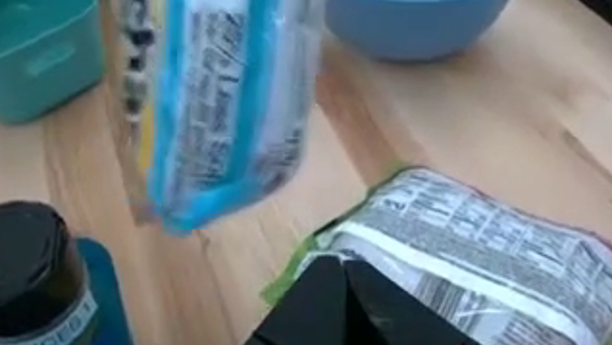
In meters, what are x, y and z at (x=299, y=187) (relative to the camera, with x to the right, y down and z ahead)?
(-0.004, 0.009, 0.364)

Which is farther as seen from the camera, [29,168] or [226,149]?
[29,168]

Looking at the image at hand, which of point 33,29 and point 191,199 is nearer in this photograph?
point 191,199

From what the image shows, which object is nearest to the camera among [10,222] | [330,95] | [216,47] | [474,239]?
[216,47]

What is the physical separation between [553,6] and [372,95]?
171 millimetres

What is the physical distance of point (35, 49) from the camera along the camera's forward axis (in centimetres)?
37.4

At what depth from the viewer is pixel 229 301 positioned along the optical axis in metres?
0.313

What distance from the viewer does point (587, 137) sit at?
0.383 meters

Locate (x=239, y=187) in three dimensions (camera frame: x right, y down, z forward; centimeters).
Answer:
(-1.4, 0.3, 12.8)

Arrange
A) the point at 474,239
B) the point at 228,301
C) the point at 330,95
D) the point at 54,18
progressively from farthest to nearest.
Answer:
the point at 54,18
the point at 330,95
the point at 228,301
the point at 474,239

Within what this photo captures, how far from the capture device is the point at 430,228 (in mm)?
286

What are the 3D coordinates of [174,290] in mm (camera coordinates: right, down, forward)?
(-68, 60, 319)

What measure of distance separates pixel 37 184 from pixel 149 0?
0.283 m

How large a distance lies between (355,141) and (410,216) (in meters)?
0.106

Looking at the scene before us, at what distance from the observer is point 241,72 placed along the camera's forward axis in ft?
0.399

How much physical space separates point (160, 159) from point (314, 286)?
0.050 meters

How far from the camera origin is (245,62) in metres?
0.121

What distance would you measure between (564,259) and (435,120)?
146 millimetres

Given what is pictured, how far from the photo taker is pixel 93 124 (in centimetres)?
40.7

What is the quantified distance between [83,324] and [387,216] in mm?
141

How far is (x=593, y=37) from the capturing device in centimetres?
45.1

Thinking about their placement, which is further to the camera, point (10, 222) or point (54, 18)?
point (54, 18)

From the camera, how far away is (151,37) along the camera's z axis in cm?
12.6
